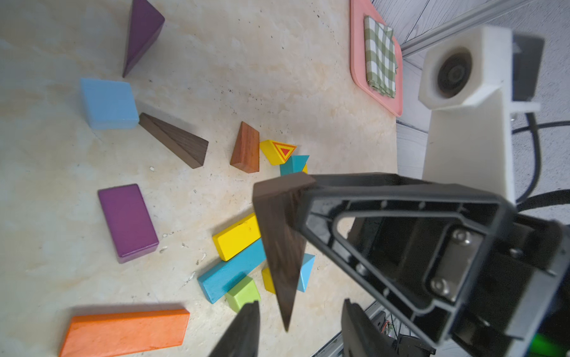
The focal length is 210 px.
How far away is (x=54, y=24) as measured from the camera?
18.2cm

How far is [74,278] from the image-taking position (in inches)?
6.95

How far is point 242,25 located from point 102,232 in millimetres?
283

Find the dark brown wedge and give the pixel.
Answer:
[276,238]

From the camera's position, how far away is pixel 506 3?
520 mm

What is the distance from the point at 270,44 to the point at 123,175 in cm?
26.4

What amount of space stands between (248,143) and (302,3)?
0.284 m

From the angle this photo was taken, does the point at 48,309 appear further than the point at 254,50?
No

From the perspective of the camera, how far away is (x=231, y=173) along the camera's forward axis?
0.909 ft

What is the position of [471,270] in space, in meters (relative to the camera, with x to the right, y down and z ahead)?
(0.067, 0.031, 0.071)

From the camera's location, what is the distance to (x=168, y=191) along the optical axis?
22.7 centimetres

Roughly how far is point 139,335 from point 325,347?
33.1cm

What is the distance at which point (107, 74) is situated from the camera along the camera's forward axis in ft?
0.661

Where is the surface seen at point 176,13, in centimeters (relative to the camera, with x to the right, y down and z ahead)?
(-11.6, -16.6, 24.5)

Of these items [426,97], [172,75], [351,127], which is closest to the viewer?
[426,97]

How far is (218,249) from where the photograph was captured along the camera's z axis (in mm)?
252

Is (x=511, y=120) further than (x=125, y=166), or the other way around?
(x=125, y=166)

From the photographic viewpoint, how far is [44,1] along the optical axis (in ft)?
0.590
